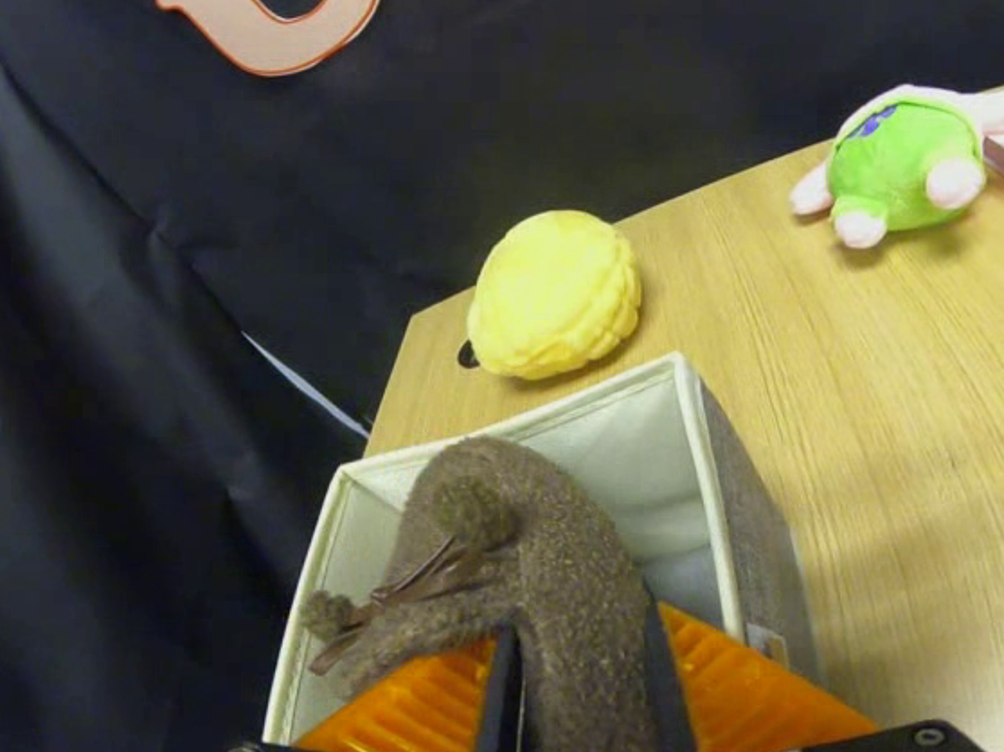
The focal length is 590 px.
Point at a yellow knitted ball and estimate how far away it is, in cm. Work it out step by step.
Position in the image: (553, 306)
Edge pixels: (469, 312), (635, 273)
Size in pixels = √((635 - 469)² + (312 - 273)²) = 171 px
Real size ≈ 14.5 cm
Distance = focal length × real size / size in pixels = 590 × 14.5 / 171 = 50.0 cm
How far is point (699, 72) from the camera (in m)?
0.596
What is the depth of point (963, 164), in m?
0.317
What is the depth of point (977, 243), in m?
0.380
